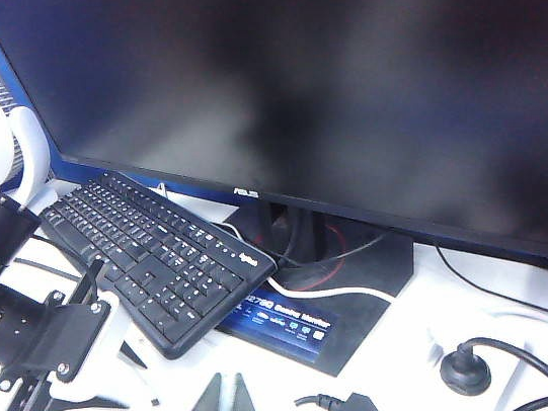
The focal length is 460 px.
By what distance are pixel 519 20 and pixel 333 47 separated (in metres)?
0.107

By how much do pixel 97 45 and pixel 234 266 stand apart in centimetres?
26.3

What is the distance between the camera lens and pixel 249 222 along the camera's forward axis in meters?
0.625

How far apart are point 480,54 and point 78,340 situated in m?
0.317

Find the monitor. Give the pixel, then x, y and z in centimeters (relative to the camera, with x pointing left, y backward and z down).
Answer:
[345,79], at (-4.9, -31.1, -8.5)

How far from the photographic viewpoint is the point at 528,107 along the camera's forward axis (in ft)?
0.869

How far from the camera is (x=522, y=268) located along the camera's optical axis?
49.4cm

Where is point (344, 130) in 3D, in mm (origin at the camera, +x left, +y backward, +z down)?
(-52, -340, -56)

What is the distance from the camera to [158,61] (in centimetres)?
39.3

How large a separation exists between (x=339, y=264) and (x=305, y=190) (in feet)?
0.514

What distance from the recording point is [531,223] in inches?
12.31

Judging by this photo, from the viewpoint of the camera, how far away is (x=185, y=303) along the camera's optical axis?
1.616ft

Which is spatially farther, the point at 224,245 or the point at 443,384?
the point at 224,245

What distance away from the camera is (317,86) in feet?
1.072

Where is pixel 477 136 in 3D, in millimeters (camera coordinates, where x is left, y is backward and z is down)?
(-128, -291, -44)

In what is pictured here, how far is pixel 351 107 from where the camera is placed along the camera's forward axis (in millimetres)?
324

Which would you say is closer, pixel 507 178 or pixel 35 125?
pixel 507 178

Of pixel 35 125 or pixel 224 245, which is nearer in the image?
pixel 224 245
